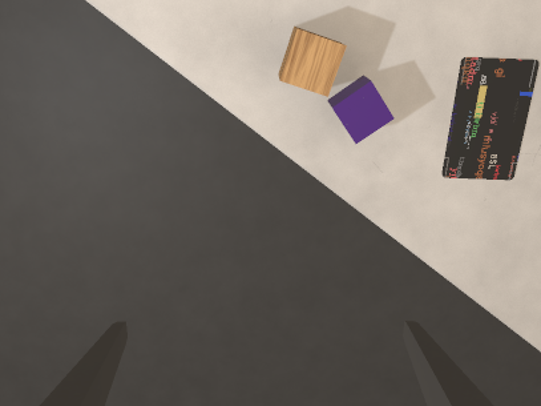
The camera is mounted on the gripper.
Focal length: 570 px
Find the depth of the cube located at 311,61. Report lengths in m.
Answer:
Approximately 0.368 m
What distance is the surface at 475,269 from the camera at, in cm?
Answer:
Approximately 45.6 cm
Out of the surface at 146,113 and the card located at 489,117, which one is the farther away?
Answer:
The surface at 146,113
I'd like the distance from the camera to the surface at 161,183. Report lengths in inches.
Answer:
Approximately 49.0 in
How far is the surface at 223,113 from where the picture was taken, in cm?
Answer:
Approximately 119.8 cm
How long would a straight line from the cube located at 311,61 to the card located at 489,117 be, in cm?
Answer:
Approximately 14.2 cm
